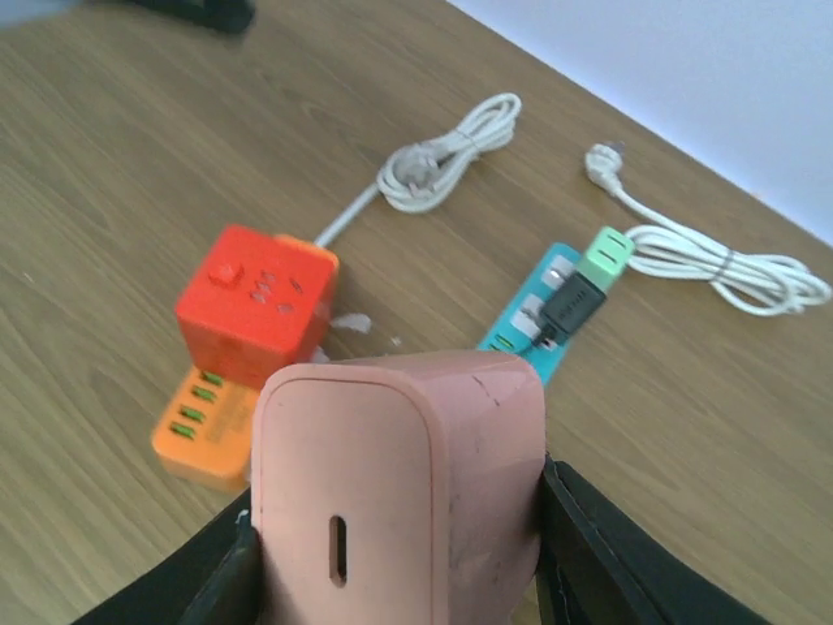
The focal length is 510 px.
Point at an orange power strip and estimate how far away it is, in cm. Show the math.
Pixel: (201, 439)
Endpoints: (192, 479), (227, 381)
Apparent size = √((227 - 192)² + (479 - 381)²) = 104 px
True size ≈ 5.3 cm
Depth = focal length × true size / apparent size = 510 × 5.3 / 104 = 26.0 cm
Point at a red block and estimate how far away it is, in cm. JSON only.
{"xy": [253, 311], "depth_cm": 23.8}
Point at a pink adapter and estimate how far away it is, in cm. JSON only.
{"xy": [397, 465], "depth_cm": 6.6}
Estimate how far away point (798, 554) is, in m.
0.331
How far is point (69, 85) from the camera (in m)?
0.416
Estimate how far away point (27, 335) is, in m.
0.300
